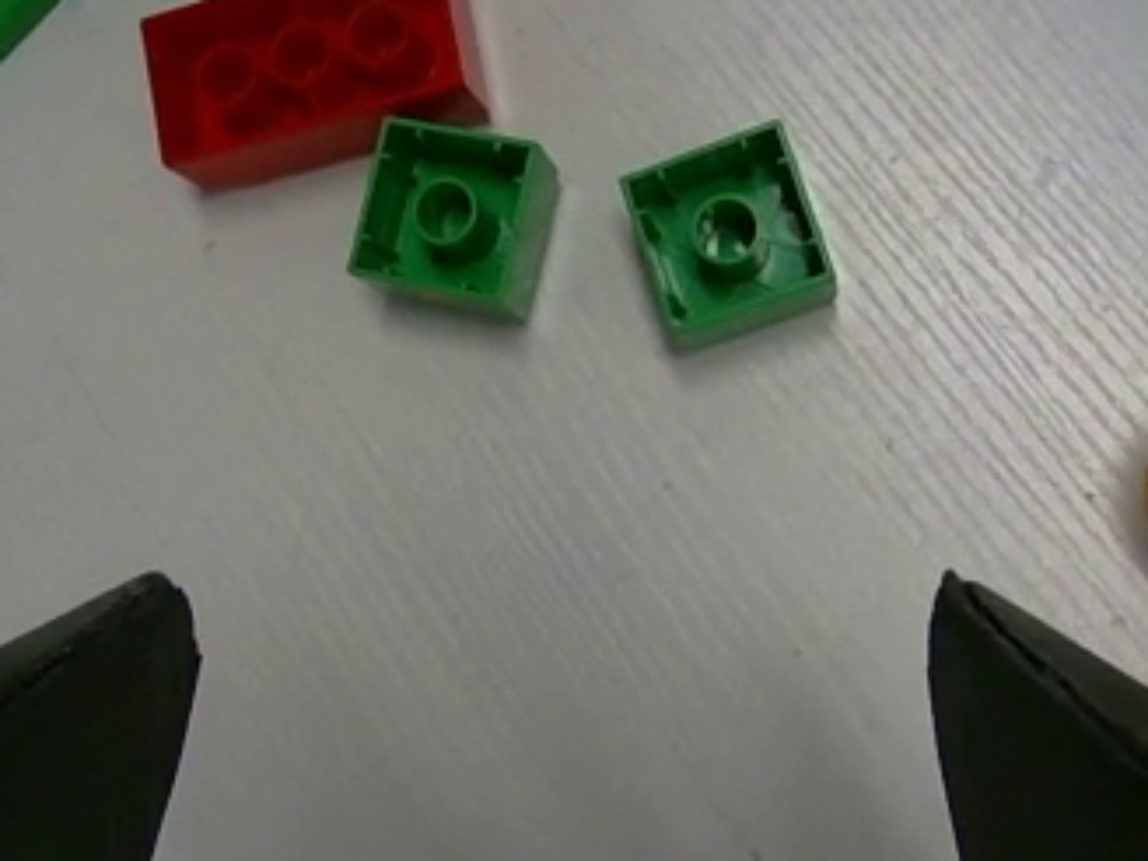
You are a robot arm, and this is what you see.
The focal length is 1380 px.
### How much distance separates the camera from the red lego @ (x=278, y=78)? Measure in meters.
roughly 0.270m

### How much distance separates the camera from the green lego @ (x=736, y=260)? Measure in meters.
roughly 0.250m

### Not the length, the width: how wide is the green lego @ (x=736, y=260)? Measure in meters.
roughly 0.033m

